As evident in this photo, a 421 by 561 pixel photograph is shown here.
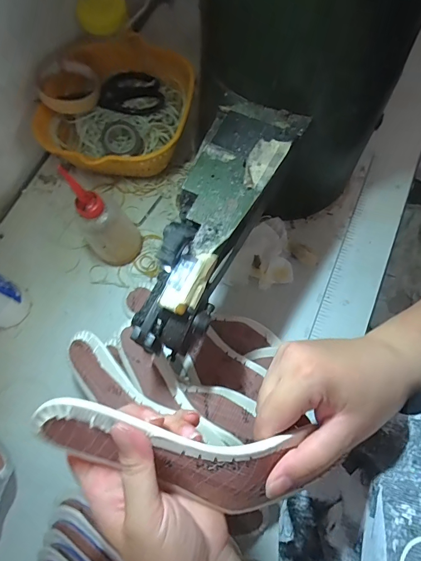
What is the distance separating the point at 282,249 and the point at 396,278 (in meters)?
0.95

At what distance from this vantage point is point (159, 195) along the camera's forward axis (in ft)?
1.73

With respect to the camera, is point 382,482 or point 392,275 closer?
point 382,482

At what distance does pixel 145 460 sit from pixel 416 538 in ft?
0.51

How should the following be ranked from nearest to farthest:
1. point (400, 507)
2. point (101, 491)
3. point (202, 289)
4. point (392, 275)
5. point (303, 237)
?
point (400, 507) → point (101, 491) → point (202, 289) → point (303, 237) → point (392, 275)

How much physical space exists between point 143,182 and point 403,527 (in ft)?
1.58

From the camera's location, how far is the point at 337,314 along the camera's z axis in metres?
0.47

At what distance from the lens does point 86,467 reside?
9.71 inches

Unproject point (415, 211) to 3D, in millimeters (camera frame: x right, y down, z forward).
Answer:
(727, -246, 1283)

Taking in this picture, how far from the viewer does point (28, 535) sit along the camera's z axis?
1.328ft

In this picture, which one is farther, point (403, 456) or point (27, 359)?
point (27, 359)

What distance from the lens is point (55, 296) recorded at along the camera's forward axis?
47.7 cm

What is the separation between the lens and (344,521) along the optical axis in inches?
10.86

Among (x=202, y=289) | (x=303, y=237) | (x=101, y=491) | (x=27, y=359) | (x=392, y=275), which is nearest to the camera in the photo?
(x=101, y=491)

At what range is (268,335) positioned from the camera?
43.8 cm

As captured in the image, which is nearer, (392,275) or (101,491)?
(101,491)

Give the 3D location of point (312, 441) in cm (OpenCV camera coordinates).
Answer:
(6.5, 10.3, 23.1)

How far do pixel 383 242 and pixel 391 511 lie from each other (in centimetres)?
36.4

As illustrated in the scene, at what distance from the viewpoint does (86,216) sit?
40.1 centimetres

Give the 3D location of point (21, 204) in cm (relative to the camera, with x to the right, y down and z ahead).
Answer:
(-27.6, -11.1, 52.7)

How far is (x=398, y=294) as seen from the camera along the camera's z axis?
124.3 centimetres

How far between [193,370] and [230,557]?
0.18 metres

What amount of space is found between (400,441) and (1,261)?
1.659ft
